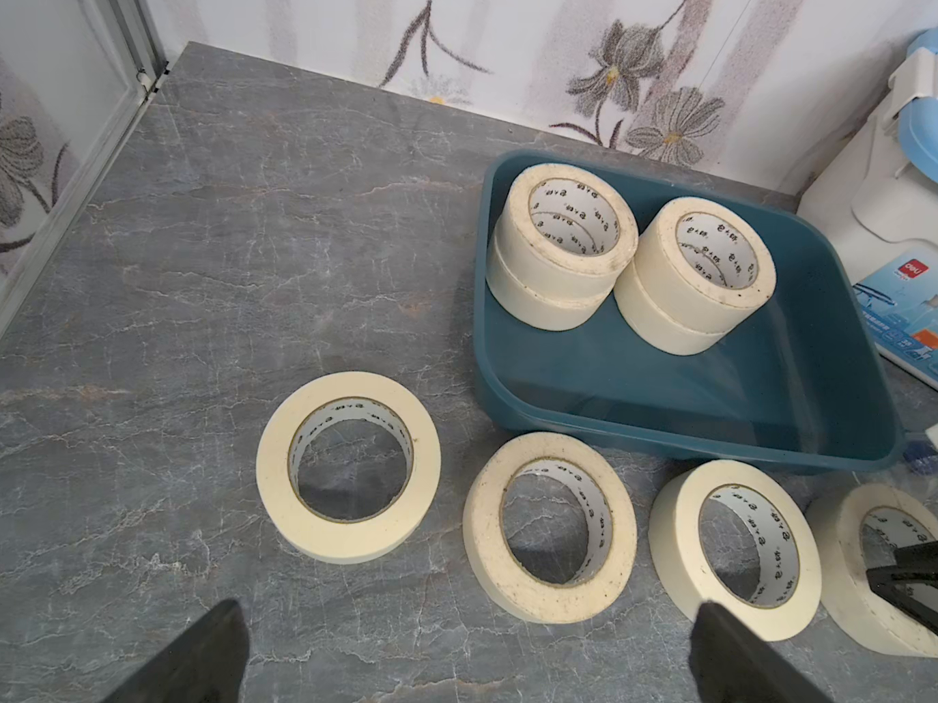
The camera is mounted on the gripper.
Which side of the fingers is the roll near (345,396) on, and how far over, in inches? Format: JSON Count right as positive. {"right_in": -3.2}
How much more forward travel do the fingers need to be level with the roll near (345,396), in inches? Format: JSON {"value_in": 8.3}
